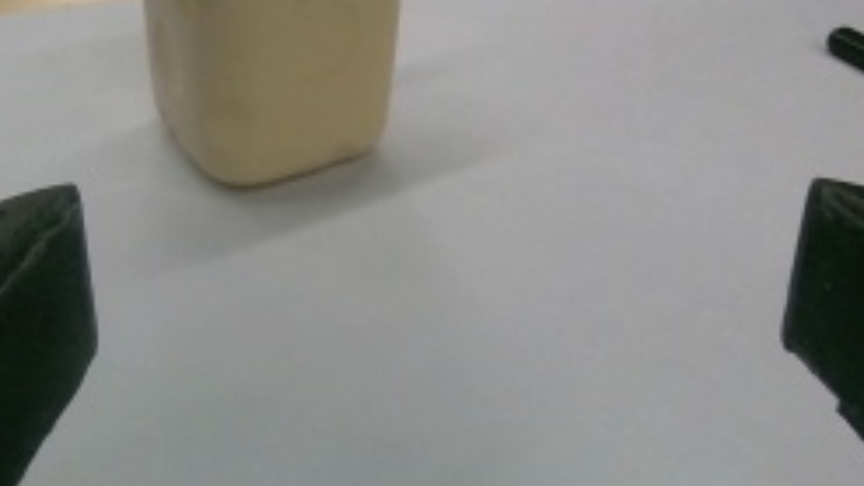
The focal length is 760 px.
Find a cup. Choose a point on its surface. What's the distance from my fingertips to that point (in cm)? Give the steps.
Where the fingertips would meet: at (429, 214), depth: about 11.4 cm
Cup: at (274, 12), depth: about 25.2 cm
Forward = object depth - fingertip depth = 25.2 - 11.4 = 13.8 cm
Right of the fingertips: about -4.0 cm
Down from the fingertips: about -5.8 cm
Total distance = sqrt(forward^2 + right^2 + down^2) = sqrt(13.8^2 + (-4.0)^2 + (-5.8)^2) = 15.5 cm
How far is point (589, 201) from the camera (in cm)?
30.6
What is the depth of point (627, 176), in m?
0.322
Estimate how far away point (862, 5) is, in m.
0.518
